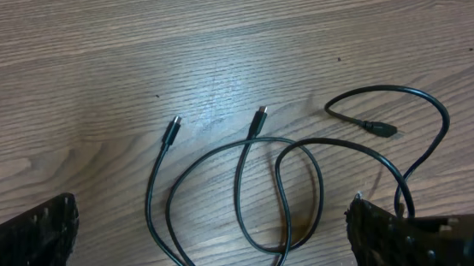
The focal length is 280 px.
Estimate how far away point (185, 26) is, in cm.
29.0
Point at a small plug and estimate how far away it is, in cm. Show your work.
Location: (379, 128)
Edge pixels: (361, 124), (395, 133)
Size in pixels = √((395 − 361)² + (133 − 124)²) = 35 px
Real size ≈ 4.1 cm
Distance = focal length × real size / size in pixels = 280 × 4.1 / 35 = 32.8 cm
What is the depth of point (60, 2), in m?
0.271
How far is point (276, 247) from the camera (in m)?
0.292
